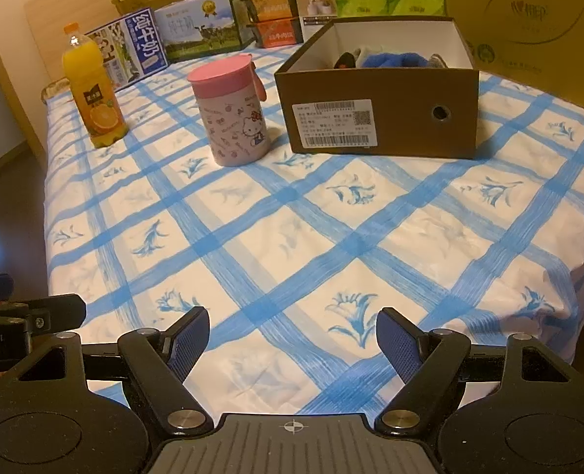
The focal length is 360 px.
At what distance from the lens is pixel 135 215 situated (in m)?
0.464

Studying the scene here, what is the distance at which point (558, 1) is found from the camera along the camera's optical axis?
0.379 m

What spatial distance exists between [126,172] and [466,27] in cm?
69.7

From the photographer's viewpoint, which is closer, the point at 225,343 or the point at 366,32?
the point at 225,343

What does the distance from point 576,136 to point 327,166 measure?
383 mm

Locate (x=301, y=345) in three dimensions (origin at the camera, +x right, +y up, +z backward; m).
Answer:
(0.008, -0.087, -0.283)

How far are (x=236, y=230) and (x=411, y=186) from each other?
0.662 feet

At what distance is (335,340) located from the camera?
0.921ft

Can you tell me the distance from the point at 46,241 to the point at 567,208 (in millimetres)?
696

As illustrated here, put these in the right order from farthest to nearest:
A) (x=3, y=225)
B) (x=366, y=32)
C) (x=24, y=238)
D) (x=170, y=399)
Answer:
1. (x=3, y=225)
2. (x=24, y=238)
3. (x=366, y=32)
4. (x=170, y=399)

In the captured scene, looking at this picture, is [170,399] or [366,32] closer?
[170,399]

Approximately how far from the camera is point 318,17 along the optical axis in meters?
0.816

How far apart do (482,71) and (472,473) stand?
76.7 centimetres

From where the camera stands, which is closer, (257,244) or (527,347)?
(527,347)

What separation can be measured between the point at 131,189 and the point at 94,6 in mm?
1528

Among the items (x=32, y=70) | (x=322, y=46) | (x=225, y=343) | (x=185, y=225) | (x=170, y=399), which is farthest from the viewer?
(x=32, y=70)

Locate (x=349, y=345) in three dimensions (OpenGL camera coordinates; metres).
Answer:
(0.045, -0.084, -0.274)

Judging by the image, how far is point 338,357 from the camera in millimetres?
267

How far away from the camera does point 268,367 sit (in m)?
0.273

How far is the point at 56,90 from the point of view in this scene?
1.313 meters

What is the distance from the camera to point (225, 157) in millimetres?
499

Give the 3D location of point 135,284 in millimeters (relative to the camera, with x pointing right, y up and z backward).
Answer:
(-169, -52, -368)

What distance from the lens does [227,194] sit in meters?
0.456
